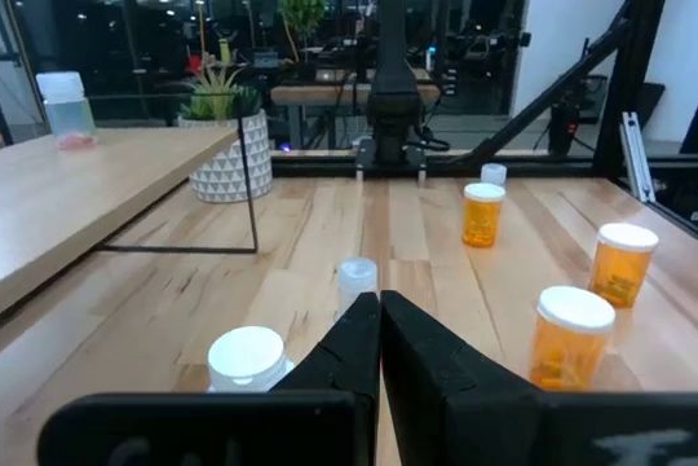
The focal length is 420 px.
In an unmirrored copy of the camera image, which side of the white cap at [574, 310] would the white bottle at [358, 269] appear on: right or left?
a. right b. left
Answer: b
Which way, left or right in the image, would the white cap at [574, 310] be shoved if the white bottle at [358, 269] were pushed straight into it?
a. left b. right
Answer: b
